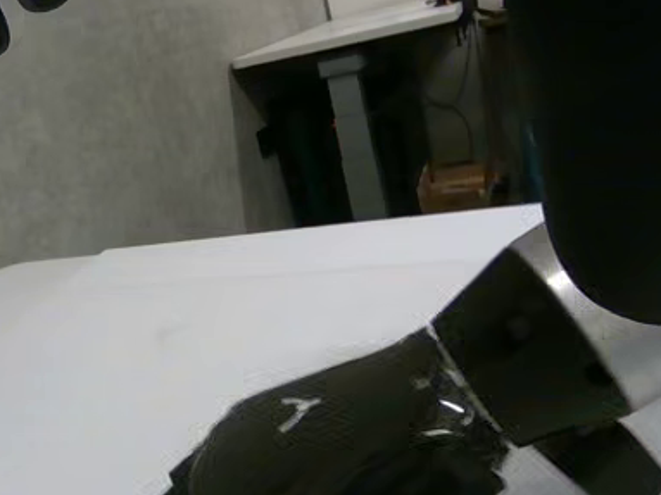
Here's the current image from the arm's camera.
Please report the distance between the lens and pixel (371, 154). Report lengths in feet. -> 5.7 ft.
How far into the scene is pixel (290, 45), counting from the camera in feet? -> 5.9 ft.
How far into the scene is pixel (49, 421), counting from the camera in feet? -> 1.6 ft.
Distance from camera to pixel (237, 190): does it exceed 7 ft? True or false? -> False.
